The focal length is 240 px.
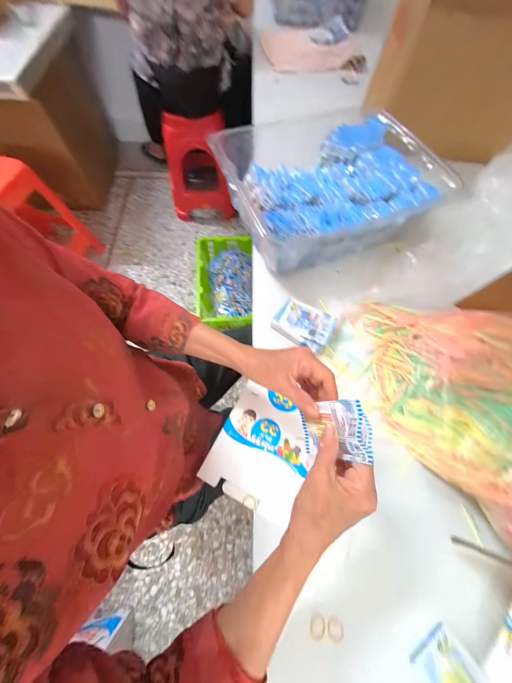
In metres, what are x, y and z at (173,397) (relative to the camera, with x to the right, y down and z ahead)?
(-0.120, 0.082, 0.347)

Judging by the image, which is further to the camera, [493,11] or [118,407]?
[493,11]

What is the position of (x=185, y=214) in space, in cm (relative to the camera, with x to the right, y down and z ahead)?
(-40.5, -73.6, 137.4)

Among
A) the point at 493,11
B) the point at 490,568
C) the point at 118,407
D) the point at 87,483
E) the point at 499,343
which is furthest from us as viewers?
the point at 493,11

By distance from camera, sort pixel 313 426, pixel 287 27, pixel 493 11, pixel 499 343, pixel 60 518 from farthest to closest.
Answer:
1. pixel 287 27
2. pixel 493 11
3. pixel 499 343
4. pixel 313 426
5. pixel 60 518

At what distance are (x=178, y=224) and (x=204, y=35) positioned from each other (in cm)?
74.7

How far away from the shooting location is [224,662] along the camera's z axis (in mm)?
202

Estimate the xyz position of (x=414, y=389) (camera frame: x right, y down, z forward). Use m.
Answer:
(0.283, 0.085, 0.424)

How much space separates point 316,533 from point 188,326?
27.6 cm

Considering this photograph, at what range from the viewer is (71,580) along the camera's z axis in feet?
0.56

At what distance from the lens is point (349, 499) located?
0.22 meters

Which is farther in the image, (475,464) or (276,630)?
(475,464)

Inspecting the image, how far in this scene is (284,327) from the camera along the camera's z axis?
46.2cm

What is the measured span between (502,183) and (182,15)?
1.00 metres

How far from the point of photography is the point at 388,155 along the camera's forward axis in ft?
1.77

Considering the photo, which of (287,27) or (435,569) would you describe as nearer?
(435,569)

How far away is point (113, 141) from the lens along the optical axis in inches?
57.45

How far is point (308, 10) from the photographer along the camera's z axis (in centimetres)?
80.8

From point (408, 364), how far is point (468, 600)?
0.33 metres

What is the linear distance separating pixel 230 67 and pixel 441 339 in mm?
1205

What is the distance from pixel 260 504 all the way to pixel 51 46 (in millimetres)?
2057

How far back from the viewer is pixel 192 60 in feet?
2.64

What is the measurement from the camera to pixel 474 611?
0.32 m
